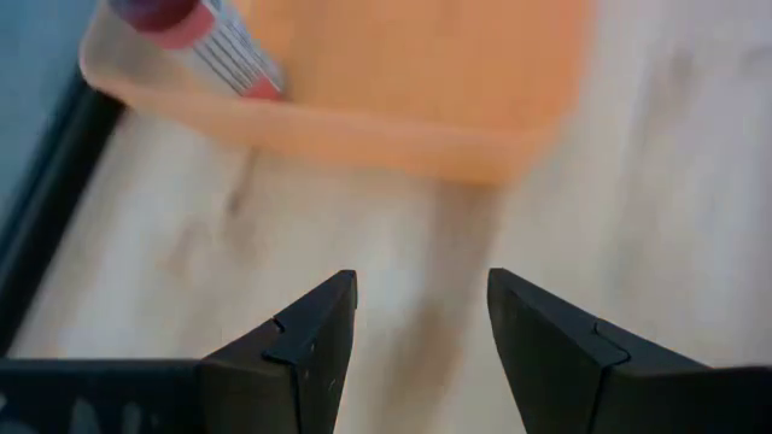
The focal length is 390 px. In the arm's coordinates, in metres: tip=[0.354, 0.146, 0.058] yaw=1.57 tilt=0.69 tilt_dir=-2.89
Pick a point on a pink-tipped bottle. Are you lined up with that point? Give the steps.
Pink-tipped bottle: at (197, 28)
Where the gripper would land if lowered vertically: (441, 308)
Offset right in the image ≈ -0.078 m
Offset up in the image ≈ 0.094 m
Image right, in the arm's axes = (cos(yaw), sin(yaw)) = (cos(1.57), sin(1.57)) = (0.001, 1.000)
Image up, in the arm's axes = (-sin(yaw), cos(yaw)) = (-1.000, 0.001)
Move = offset right × image right + offset up × image up = -0.078 × (0.001, 1.000) + 0.094 × (-1.000, 0.001) = (-0.094, -0.078) m
New position = tip + move = (0.354, 0.146) + (-0.094, -0.078) = (0.260, 0.068) m
Length of the move = √((-0.094)² + (-0.078)²) = 0.122 m
Lined up (within 0.02 m)? 0.122 ≥ 0.02, so no
